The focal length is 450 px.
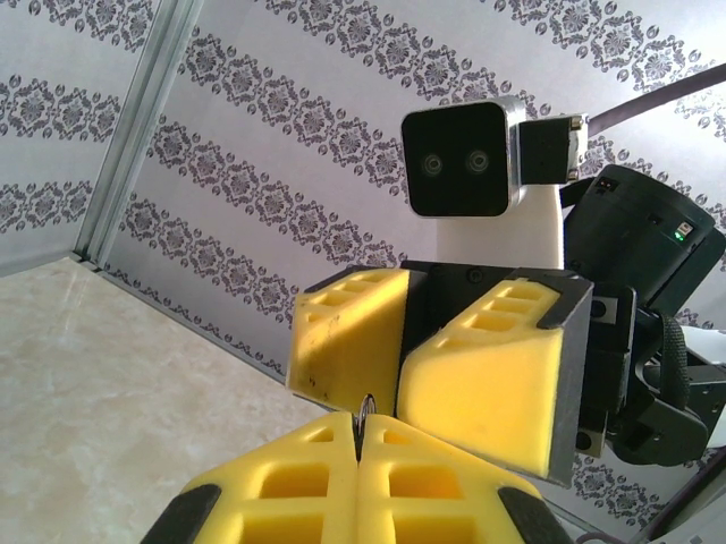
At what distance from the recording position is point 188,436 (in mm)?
478

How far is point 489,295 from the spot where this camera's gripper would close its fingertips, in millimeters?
58

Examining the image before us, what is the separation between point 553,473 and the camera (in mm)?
104

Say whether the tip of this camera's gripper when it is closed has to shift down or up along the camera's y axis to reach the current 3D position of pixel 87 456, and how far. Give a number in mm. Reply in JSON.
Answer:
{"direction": "down", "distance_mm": 130}

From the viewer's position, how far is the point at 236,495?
2.45 inches

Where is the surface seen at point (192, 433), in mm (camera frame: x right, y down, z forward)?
(-178, 173, 485)

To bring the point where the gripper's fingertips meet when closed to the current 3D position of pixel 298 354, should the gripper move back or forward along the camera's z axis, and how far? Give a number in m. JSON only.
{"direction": "forward", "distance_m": 0.019}

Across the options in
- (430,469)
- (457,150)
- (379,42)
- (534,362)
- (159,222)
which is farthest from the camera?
(159,222)

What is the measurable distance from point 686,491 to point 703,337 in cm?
56.8

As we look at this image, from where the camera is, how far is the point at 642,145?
1.886ft

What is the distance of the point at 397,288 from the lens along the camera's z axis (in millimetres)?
155

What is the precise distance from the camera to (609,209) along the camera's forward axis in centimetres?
20.7

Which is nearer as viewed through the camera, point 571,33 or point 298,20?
point 571,33

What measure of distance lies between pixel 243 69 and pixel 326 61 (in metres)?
0.121

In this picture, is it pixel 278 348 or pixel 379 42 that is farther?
pixel 278 348

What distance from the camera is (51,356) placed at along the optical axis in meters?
0.478

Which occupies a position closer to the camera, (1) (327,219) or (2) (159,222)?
(1) (327,219)

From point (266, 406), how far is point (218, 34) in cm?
52.1

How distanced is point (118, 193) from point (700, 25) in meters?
0.820

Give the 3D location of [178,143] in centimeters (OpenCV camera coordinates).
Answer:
(-26.9, -20.1, 67.5)

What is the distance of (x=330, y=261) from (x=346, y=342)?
21.90 inches

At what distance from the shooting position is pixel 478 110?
157mm

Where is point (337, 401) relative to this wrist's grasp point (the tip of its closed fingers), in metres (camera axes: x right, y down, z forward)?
(-0.006, 0.002, 0.035)

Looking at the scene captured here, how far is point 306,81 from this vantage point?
2.044 ft

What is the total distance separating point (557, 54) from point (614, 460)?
0.601 metres

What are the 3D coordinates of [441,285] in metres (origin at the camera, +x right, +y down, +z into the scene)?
(0.034, 0.004, 0.175)

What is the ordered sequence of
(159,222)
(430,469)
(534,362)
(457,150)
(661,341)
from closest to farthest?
(430,469) < (534,362) < (457,150) < (661,341) < (159,222)
